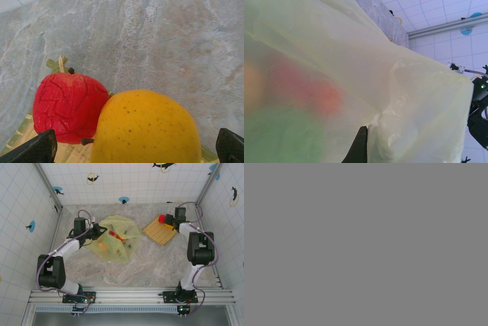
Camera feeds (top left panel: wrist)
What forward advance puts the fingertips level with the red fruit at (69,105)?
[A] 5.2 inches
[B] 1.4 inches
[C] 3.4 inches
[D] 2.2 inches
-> [B] 1.4 inches
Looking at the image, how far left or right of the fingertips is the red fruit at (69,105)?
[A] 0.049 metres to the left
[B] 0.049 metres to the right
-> [A] 0.049 metres to the left
